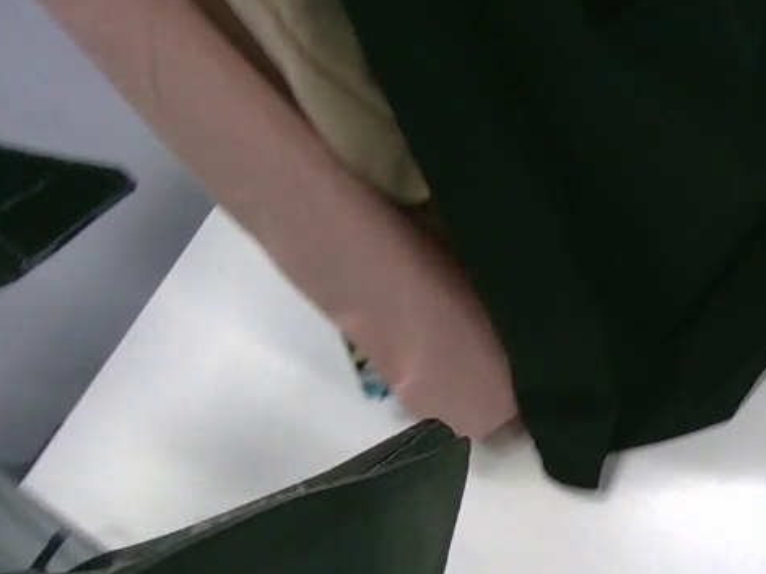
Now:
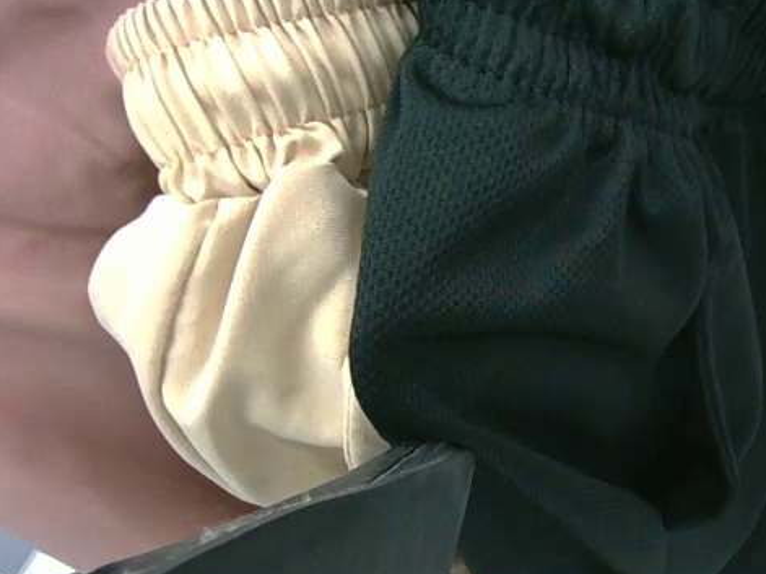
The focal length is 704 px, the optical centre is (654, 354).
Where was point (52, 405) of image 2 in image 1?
out of view
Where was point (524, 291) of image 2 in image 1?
out of view
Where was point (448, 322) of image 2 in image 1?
out of view
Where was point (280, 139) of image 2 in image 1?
out of view
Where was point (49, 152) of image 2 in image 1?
out of view
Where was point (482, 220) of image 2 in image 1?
out of view
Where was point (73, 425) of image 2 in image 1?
out of view
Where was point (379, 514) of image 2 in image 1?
on the gripper
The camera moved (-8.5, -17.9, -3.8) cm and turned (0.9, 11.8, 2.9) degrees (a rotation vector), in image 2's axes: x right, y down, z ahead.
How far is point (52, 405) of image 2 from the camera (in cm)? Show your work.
In image 1: out of view, so can't triangulate
Estimated depth ~ 16.3 cm
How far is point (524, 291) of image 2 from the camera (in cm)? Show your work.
In image 1: out of view, so can't triangulate
Estimated depth ~ 12.8 cm
